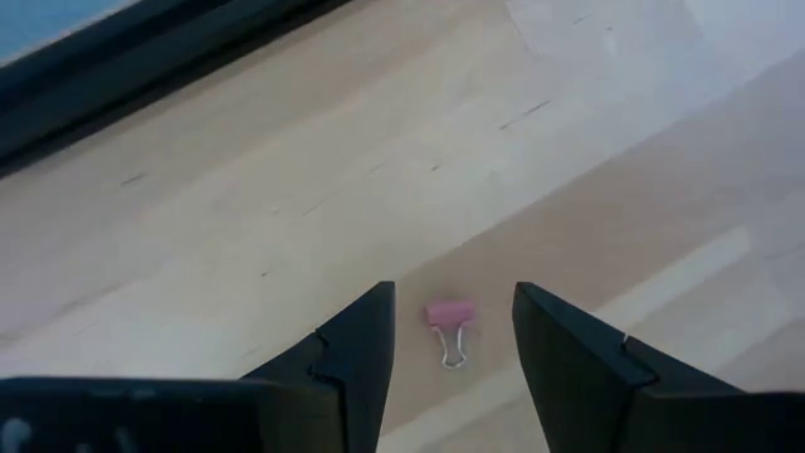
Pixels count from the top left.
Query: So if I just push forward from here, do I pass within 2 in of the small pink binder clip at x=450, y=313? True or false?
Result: True.
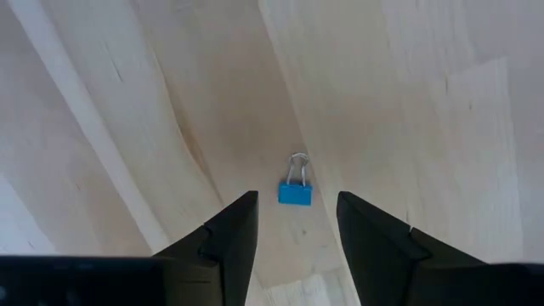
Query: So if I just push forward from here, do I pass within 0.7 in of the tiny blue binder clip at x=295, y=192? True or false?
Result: True.
